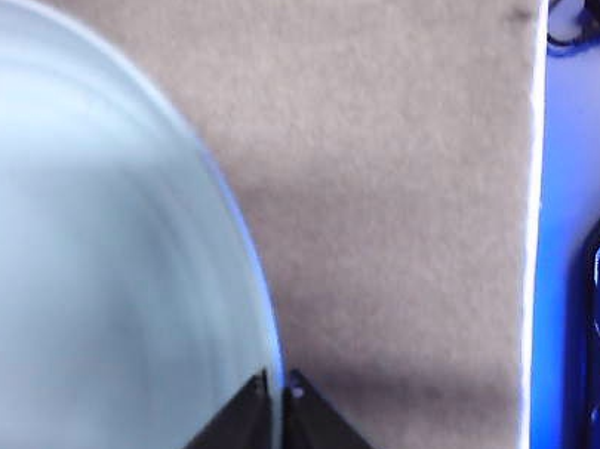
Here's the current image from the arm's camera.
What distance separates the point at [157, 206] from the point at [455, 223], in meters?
About 0.117 m.
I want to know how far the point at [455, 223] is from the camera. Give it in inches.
About 9.4 in.
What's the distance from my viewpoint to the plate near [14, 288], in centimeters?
About 17.2 cm.
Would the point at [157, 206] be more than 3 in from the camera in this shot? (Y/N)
Y.
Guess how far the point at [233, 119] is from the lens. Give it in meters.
About 0.274 m.
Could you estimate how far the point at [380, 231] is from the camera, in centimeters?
About 24.7 cm.
